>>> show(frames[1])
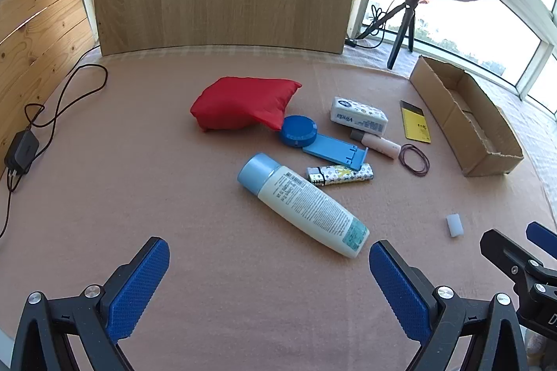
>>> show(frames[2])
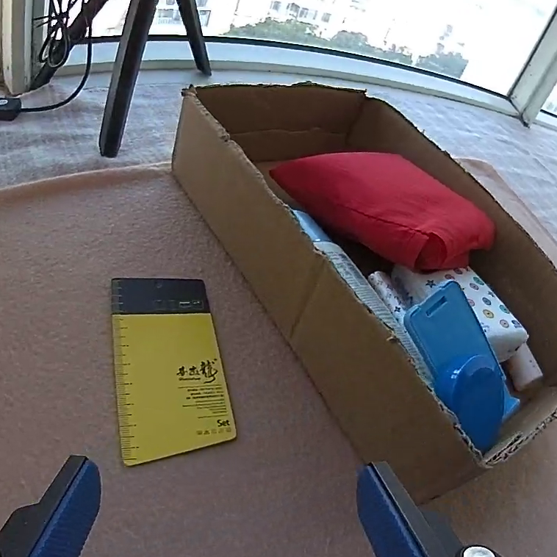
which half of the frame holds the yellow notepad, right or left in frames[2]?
Left.
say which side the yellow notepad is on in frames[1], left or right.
Right.
